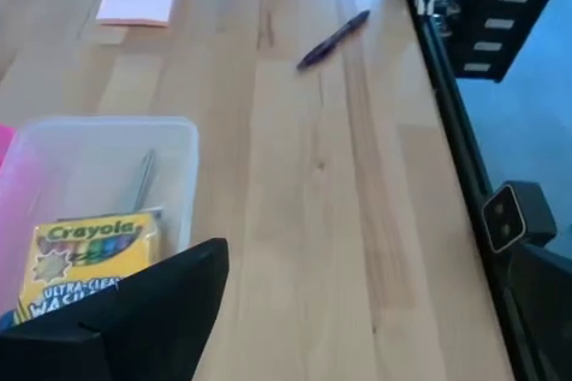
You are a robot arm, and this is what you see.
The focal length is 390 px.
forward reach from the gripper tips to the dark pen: 35.1 cm
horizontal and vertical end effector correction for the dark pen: 3.4 cm to the left, 5.2 cm up
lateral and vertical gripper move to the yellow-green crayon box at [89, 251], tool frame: 16.4 cm to the left, 6.0 cm down
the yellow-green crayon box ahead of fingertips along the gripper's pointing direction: 11.7 cm
